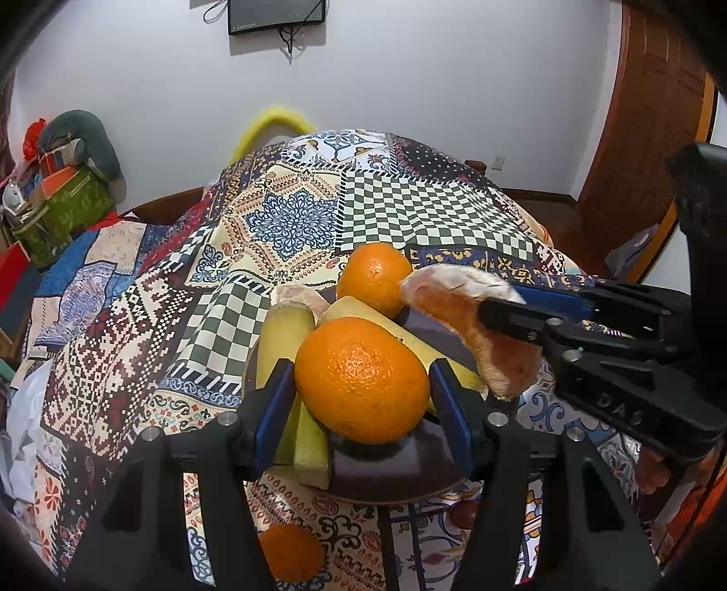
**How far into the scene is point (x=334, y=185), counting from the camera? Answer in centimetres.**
39.8 cm from the camera.

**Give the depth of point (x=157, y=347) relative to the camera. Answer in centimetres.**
I'd estimate 18.6 cm.

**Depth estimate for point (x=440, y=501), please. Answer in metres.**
Its depth is about 0.134 m.

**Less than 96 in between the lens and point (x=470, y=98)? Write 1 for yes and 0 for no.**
1

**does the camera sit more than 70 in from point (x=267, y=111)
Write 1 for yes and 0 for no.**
0

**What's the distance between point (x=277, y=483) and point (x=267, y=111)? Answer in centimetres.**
Straight line: 133.1 cm.

